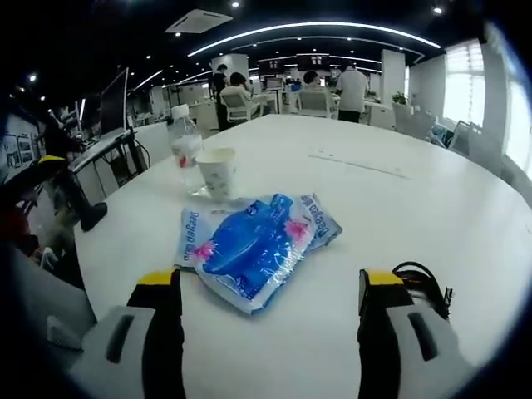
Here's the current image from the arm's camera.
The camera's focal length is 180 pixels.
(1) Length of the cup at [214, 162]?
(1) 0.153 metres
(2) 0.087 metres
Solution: (2) 0.087 metres
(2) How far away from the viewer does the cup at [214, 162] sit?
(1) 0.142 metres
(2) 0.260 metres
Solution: (2) 0.260 metres
